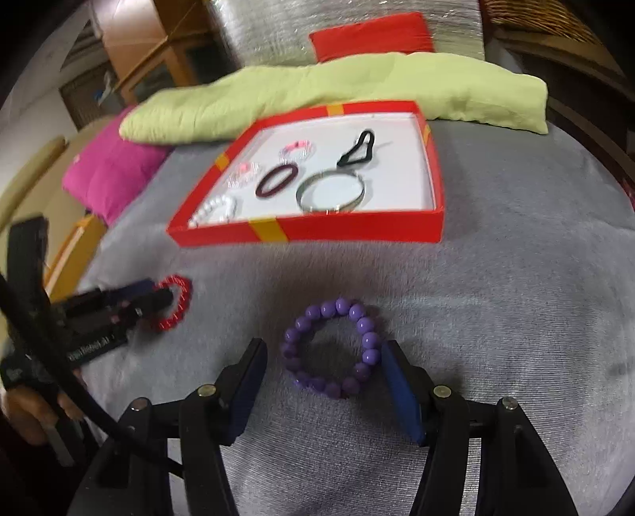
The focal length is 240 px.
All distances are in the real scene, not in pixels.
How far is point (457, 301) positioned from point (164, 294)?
225 millimetres

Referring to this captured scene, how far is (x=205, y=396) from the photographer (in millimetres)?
71

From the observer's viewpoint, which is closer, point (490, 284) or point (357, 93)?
point (490, 284)

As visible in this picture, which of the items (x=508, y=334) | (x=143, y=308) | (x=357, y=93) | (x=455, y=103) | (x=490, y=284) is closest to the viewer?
(x=508, y=334)

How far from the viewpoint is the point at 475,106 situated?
0.243 meters

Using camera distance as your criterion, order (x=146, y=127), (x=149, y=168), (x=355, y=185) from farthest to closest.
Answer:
1. (x=149, y=168)
2. (x=146, y=127)
3. (x=355, y=185)

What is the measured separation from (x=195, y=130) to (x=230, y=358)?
1.409ft

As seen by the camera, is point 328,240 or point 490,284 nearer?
point 490,284

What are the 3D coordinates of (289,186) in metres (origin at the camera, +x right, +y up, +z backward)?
(-0.034, 0.096, -0.237)

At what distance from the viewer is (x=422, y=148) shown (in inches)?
8.84

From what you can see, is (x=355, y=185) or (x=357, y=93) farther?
(x=357, y=93)

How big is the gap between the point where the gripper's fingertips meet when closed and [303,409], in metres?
0.038

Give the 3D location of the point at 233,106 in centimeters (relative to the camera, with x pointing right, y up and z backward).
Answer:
(-15.3, 29.8, -32.2)

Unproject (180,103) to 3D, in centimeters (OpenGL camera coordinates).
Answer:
(-29.2, 36.2, -34.0)

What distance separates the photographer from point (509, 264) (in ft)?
0.441

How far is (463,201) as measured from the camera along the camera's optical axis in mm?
178

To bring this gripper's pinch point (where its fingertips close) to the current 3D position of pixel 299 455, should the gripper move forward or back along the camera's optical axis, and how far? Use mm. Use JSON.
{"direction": "back", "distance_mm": 24}

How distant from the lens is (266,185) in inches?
9.84

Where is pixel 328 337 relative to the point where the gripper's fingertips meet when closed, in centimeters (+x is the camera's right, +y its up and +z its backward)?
(0.3, 0.3, -1.1)

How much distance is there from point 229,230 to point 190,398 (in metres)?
0.155

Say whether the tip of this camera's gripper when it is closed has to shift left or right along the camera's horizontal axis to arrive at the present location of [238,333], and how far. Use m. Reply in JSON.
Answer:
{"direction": "left", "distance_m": 0.058}

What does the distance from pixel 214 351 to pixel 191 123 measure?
1.393 ft

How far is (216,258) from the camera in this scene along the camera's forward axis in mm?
210

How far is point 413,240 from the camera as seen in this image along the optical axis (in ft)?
0.532

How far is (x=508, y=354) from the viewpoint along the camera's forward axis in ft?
0.340

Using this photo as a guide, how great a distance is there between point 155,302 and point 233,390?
0.461ft

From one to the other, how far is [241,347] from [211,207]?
0.189m
